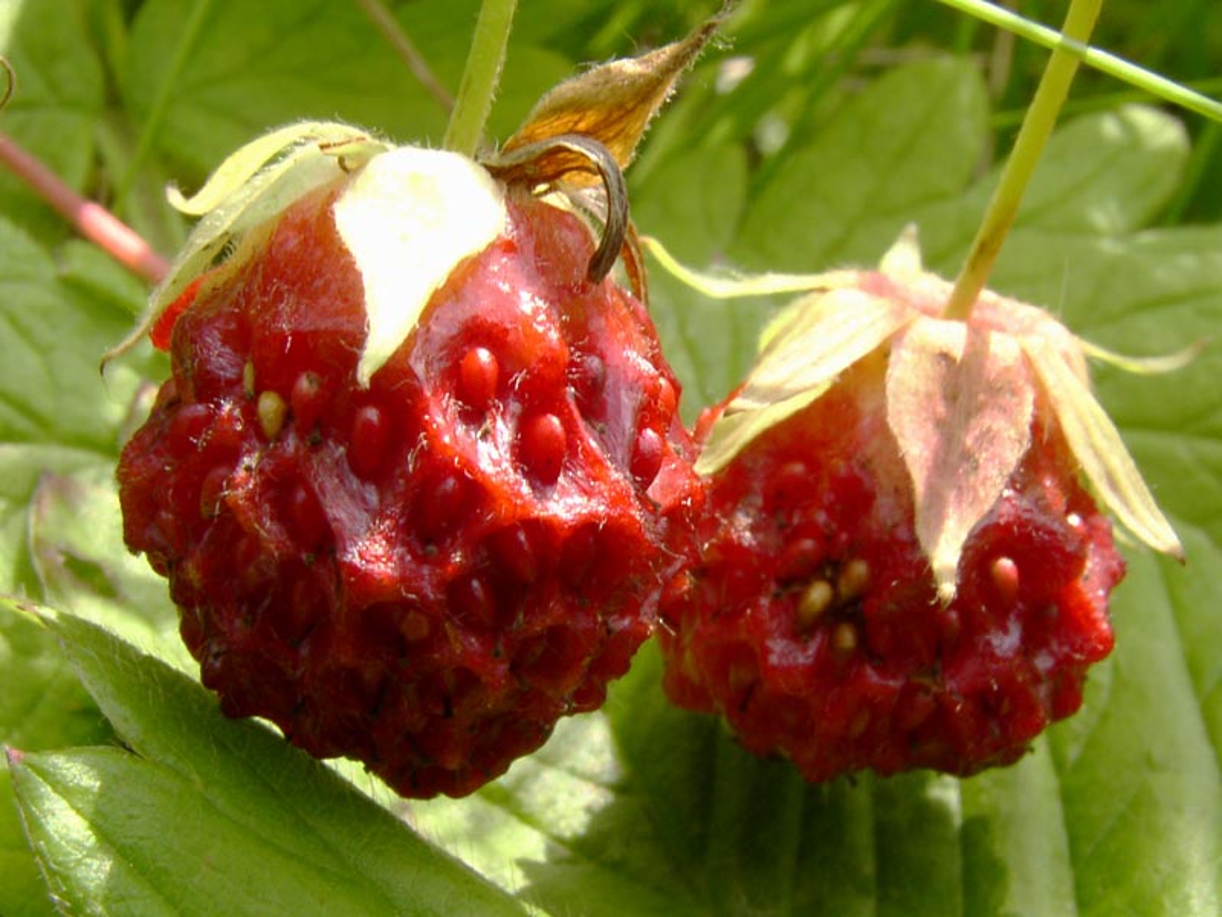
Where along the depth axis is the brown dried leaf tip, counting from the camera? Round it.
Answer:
From the viewpoint of this photo, the brown dried leaf tip is 6 cm away.
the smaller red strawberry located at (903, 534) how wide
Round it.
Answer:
A grasp on the smaller red strawberry located at (903, 534) requires a jaw opening of about 1 cm.
